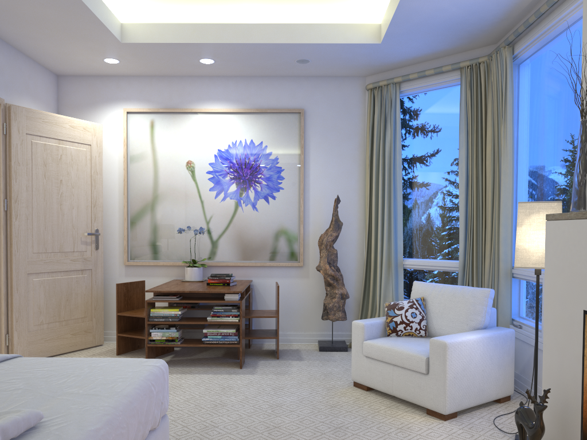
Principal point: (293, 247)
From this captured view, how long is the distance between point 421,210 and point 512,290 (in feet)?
3.70

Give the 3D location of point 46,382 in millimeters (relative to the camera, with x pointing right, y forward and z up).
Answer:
(-869, 1787, -476)

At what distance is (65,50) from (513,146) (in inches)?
138

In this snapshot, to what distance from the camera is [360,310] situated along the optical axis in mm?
4705

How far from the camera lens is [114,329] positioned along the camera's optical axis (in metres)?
4.81

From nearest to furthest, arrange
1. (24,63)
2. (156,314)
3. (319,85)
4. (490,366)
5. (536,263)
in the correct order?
(536,263), (490,366), (156,314), (24,63), (319,85)

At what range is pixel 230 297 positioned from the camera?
3.89 m

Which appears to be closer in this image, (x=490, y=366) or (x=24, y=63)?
(x=490, y=366)

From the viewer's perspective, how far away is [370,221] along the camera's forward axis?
15.4 ft

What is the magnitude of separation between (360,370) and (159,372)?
5.52ft

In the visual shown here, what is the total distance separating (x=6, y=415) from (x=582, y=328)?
1.87 meters

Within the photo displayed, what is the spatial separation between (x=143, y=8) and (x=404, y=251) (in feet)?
9.62

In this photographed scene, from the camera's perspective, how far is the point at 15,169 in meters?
3.92

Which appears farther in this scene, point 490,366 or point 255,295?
point 255,295

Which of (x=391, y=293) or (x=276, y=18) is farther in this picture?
(x=391, y=293)

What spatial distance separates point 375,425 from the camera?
277cm

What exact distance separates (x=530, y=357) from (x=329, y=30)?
2753 mm

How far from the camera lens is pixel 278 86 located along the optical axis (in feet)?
15.5

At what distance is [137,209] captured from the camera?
476 cm

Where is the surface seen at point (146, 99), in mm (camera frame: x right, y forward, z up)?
(-1373, 4740, 1382)

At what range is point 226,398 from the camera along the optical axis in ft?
10.5

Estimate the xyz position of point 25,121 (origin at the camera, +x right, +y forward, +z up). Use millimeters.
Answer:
(-2100, 3977, 988)

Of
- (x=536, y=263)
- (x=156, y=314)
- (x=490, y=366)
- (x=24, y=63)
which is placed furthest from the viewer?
(x=24, y=63)
